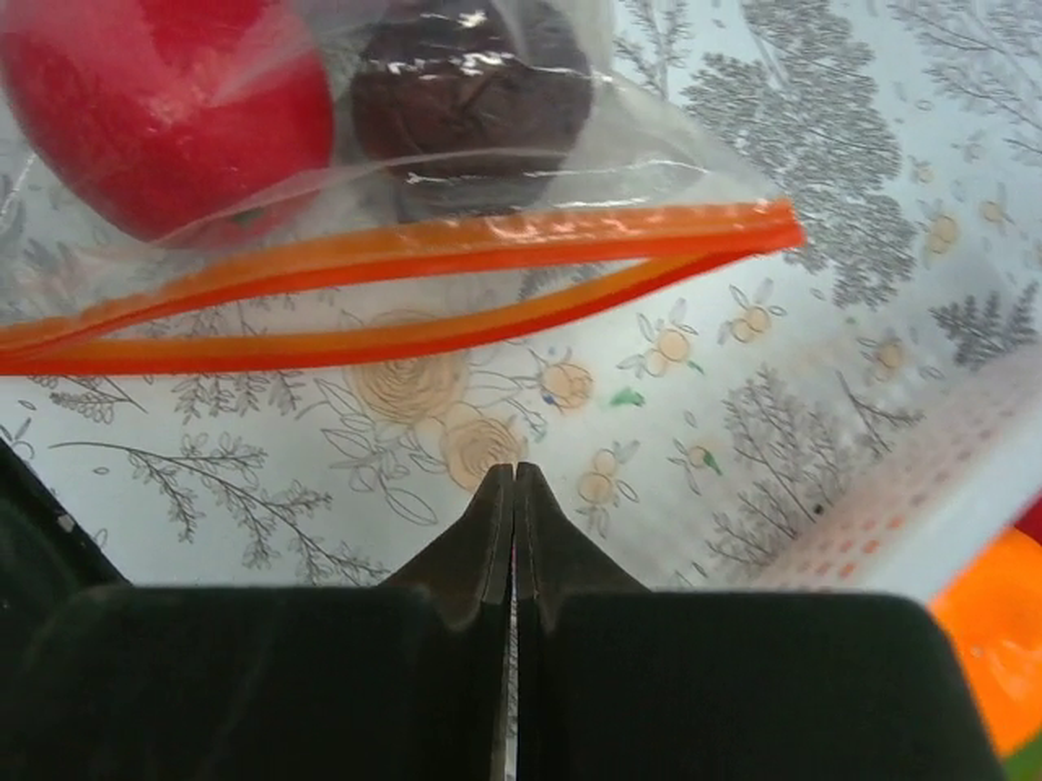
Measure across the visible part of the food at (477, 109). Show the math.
Actual span ≈ 6.4 cm
Opposite edges: (352, 109), (590, 109)
Apparent span = 590 - 352 = 238 px
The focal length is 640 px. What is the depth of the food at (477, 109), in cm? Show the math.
Distance = focal length * actual span / apparent span = 640 * 6.4 / 238 = 17.2 cm
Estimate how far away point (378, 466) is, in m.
0.219
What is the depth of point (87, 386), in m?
0.203
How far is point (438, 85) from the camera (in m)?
0.162
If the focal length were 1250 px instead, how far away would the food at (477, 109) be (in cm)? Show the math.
Distance = focal length * actual span / apparent span = 1250 * 6.4 / 238 = 33.6 cm
